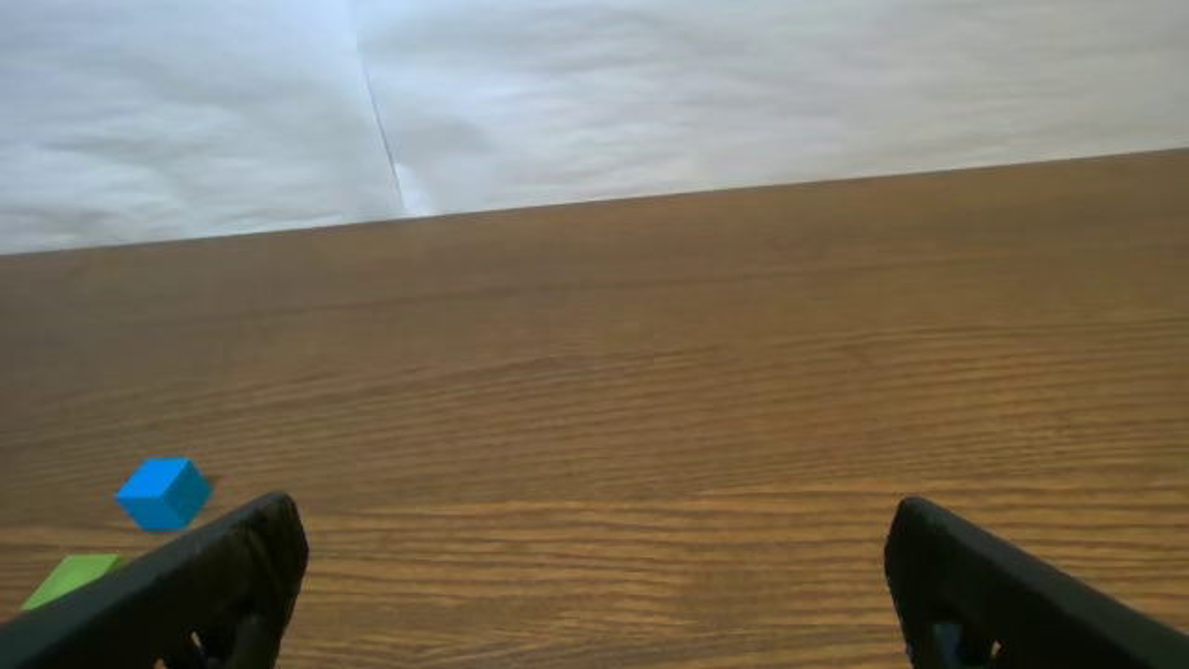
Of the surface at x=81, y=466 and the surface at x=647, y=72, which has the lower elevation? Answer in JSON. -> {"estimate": "surface at x=81, y=466"}
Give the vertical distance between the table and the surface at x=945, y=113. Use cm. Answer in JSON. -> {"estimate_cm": 5.4}
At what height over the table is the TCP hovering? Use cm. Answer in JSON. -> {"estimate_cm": 16.1}
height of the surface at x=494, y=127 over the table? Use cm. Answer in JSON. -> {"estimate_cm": 8.3}
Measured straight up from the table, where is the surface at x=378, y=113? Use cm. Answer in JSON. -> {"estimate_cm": 10.7}
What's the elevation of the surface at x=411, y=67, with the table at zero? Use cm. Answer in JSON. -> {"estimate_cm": 14.4}
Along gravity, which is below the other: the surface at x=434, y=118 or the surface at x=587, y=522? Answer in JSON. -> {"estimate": "surface at x=587, y=522"}
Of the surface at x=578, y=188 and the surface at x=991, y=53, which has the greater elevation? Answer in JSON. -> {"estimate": "surface at x=991, y=53"}
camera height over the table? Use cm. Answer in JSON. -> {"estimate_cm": 24.3}
